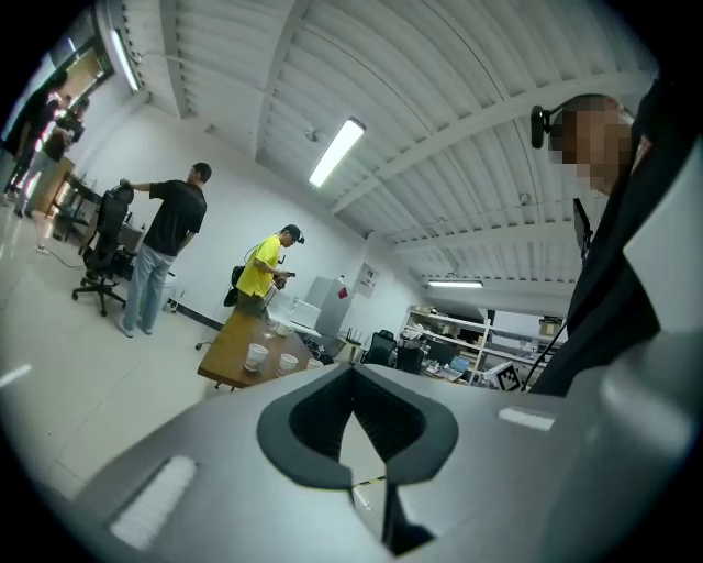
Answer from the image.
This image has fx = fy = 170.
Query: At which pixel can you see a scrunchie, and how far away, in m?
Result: scrunchie not visible
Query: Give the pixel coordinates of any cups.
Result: (256, 354)
